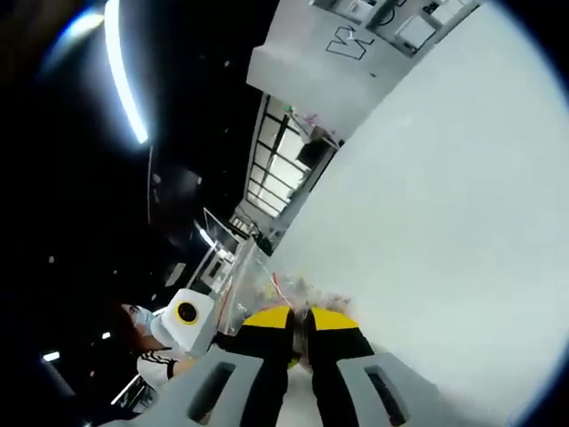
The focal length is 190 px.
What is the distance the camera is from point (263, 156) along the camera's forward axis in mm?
4457

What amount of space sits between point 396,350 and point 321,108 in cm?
280.0

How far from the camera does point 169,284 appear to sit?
4161 millimetres

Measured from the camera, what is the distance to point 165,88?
4.822ft

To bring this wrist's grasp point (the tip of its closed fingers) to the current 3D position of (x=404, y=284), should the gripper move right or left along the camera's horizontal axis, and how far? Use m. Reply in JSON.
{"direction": "right", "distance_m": 0.060}

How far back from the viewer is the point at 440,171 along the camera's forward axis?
12.5cm

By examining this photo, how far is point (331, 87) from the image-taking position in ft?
6.609

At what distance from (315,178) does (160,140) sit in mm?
2356

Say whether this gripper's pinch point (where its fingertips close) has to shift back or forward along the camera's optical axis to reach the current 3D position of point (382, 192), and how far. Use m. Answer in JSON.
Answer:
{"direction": "forward", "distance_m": 0.090}

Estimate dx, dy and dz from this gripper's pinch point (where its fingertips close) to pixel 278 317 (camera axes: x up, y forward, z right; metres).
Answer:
(0.002, -0.034, -0.020)

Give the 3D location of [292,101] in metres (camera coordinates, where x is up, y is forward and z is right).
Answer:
(1.763, 2.405, -0.041)

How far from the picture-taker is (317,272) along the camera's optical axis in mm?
252

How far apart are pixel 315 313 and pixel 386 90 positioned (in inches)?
103.29

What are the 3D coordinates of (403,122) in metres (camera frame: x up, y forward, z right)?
(0.193, 0.289, 0.213)

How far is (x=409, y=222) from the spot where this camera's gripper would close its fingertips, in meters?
0.099

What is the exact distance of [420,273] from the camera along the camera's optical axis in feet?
0.311

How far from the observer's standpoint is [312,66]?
1.870 m

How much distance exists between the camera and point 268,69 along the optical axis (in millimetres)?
2083

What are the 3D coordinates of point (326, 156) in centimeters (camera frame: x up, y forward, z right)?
(97.3, 271.1, 48.4)

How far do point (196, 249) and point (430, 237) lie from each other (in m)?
5.645

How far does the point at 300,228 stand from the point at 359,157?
0.965ft

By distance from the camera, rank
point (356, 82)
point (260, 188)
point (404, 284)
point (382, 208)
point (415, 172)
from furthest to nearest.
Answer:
point (260, 188) > point (356, 82) > point (382, 208) > point (415, 172) > point (404, 284)

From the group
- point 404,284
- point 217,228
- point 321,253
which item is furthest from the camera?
point 217,228

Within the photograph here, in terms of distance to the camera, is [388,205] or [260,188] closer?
[388,205]

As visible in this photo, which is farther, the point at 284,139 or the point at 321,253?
the point at 284,139

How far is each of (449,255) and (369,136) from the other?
1.796 feet
